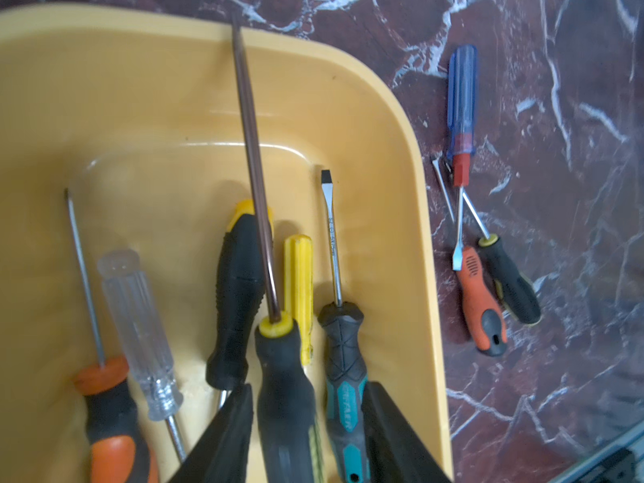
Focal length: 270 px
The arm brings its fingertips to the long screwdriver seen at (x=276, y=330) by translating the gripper 1.1 centimetres left, 1.4 centimetres up and 1.4 centimetres forward.
